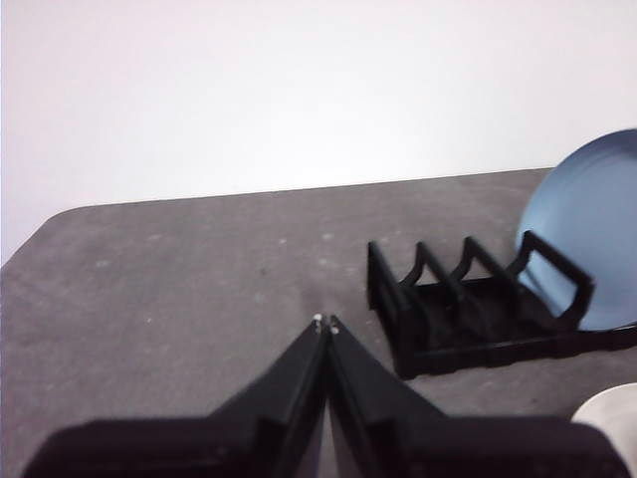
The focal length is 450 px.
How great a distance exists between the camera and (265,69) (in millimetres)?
724

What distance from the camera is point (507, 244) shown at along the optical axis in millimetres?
609

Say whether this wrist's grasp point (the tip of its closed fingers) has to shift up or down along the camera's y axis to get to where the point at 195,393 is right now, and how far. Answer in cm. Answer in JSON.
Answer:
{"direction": "down", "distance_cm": 10.6}

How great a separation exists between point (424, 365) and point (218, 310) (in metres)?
0.23

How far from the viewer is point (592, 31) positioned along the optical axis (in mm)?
763

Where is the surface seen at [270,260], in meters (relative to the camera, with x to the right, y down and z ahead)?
(-0.073, 0.027, 0.590)

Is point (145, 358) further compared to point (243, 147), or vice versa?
point (243, 147)

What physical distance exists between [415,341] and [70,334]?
348 millimetres

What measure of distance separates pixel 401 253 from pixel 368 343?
0.19 m

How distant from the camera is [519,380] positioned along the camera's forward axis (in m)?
0.39

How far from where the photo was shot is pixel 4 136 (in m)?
0.71

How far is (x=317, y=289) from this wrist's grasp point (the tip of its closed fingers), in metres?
0.40

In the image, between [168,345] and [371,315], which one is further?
[371,315]

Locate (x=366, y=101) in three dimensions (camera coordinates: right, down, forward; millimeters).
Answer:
(69, -235, 768)

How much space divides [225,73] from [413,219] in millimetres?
375

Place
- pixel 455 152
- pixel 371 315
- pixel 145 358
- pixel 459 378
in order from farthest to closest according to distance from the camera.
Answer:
pixel 455 152
pixel 371 315
pixel 145 358
pixel 459 378

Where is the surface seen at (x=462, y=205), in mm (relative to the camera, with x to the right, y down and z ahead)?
(218, -55, 725)

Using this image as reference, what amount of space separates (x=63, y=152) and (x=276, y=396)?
0.79 m

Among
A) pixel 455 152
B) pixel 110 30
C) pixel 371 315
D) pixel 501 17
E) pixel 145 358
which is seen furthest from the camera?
pixel 455 152

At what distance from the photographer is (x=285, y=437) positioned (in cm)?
7.1

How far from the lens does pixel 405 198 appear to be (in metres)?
0.76

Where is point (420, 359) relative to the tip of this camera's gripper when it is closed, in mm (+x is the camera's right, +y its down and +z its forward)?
(82, 78, 262)

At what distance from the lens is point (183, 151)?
0.76 metres

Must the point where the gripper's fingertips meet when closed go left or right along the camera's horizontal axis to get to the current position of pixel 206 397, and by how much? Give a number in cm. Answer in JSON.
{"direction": "left", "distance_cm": 10.1}

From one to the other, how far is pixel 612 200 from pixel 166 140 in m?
0.64

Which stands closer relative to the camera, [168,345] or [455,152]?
[168,345]

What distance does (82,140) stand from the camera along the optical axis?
73.2 centimetres
